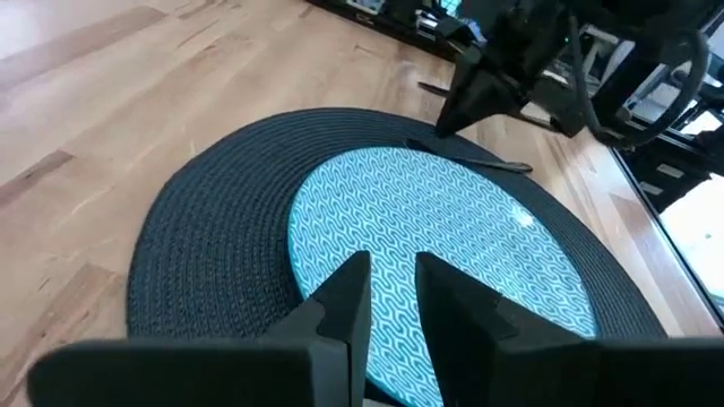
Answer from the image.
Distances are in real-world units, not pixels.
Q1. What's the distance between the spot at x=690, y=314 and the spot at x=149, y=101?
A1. 503 mm.

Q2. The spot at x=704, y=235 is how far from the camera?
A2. 2131 mm.

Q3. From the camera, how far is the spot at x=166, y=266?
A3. 198 mm.

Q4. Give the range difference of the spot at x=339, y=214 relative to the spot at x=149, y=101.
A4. -50 mm.

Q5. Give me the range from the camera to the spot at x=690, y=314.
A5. 327 mm.

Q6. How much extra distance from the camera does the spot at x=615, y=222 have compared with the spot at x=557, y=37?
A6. 97 mm.

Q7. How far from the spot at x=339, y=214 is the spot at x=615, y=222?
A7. 334 mm.

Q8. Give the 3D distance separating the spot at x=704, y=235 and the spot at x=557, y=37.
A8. 2605 mm.

